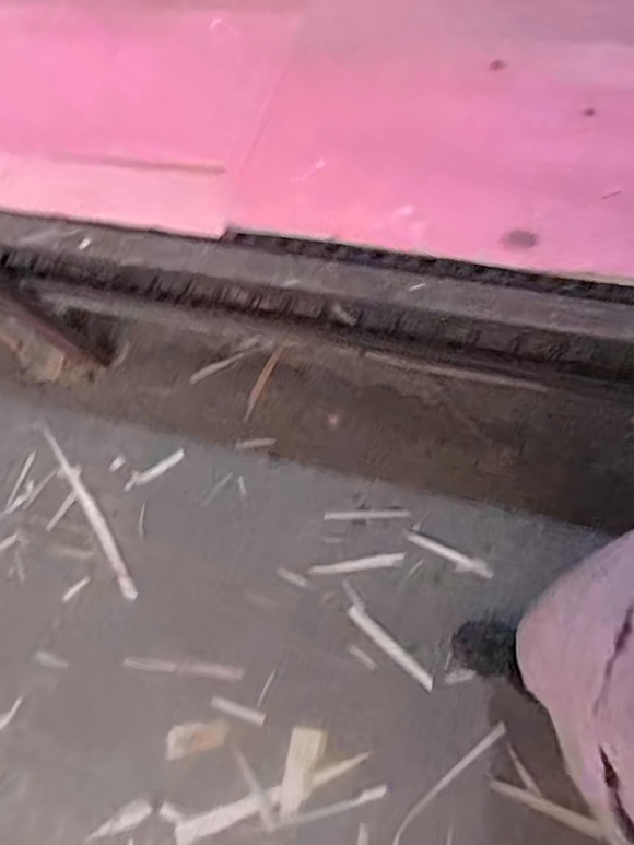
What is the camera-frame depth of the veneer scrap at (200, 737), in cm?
141.2
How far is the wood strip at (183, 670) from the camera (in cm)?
146.5
